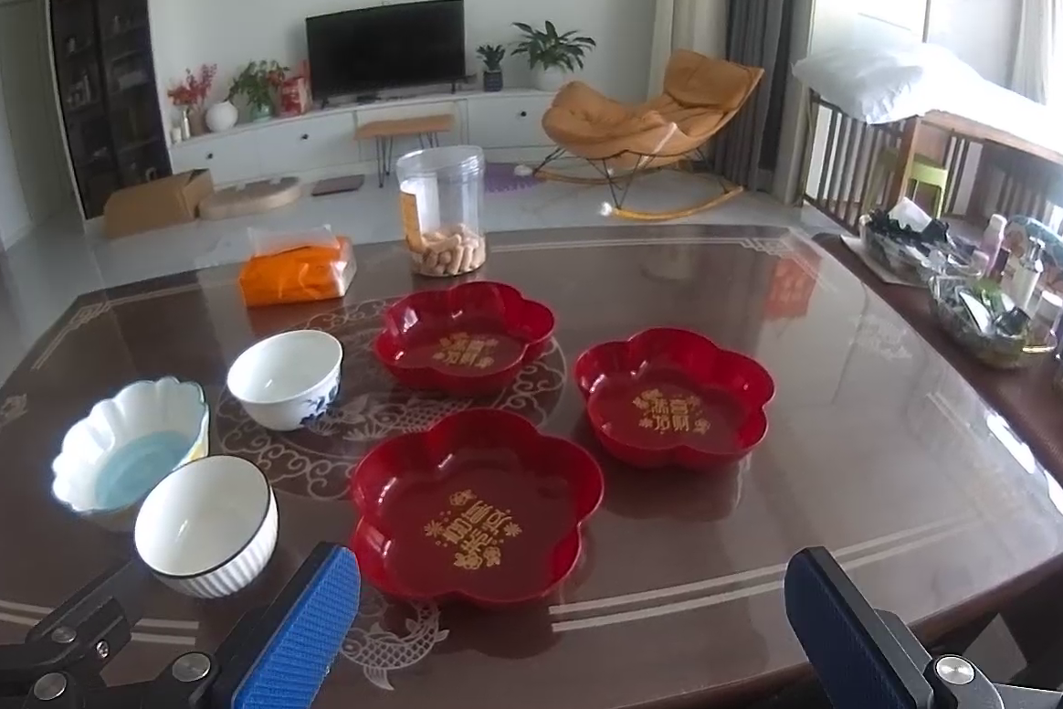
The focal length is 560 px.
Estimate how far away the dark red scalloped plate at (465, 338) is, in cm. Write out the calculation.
Real size ≈ 17.4 cm
Edges: (376, 338), (549, 338)
Apparent size = 549 - 376 = 173 px
Depth = focal length * real size / apparent size = 560 * 17.4 / 173 = 56.3 cm
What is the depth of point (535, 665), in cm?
31.9
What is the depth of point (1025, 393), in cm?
65.1
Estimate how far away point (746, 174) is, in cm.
258.4
